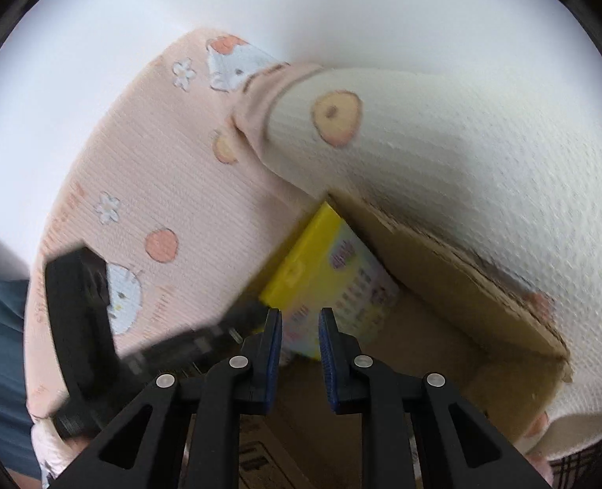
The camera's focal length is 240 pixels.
Please identify which of the spot at (198, 246) and the spot at (312, 451) is nearest the camera. Return JSON. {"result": "spot at (312, 451)"}
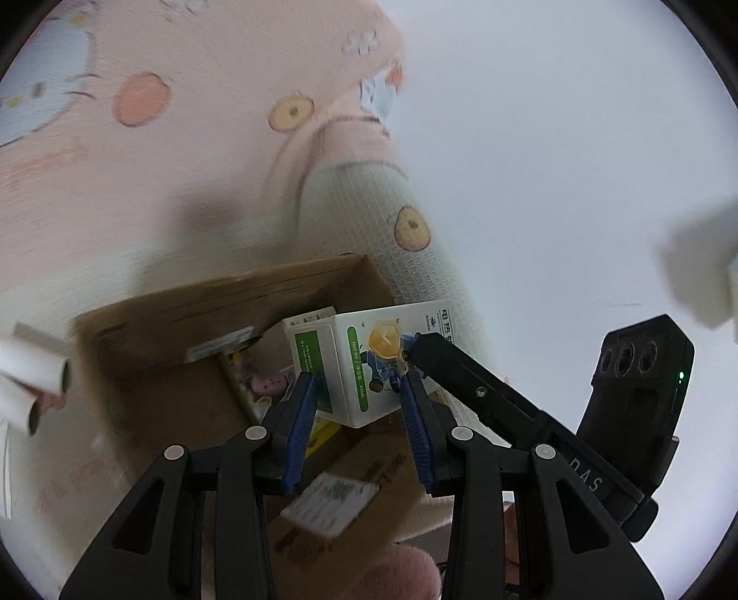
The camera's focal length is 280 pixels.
Please identify which of the spot at (330, 495) and the spot at (243, 381) is nearest the camera. Return JSON. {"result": "spot at (330, 495)"}
